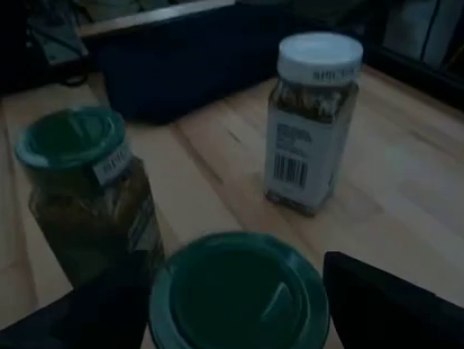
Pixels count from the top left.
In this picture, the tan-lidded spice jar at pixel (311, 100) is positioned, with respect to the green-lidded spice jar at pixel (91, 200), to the right.
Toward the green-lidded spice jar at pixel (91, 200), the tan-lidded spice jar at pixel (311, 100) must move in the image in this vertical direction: down.
